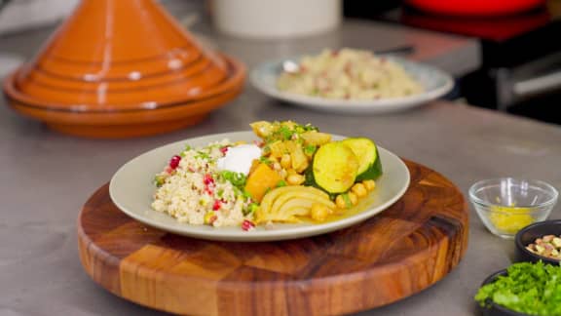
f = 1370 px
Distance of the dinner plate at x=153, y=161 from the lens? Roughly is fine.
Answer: Close to 50 inches.
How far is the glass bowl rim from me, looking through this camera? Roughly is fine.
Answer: Around 50 inches.
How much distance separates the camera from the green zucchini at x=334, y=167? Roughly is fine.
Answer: Close to 46 inches.
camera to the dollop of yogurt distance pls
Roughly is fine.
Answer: It's 46 inches away.
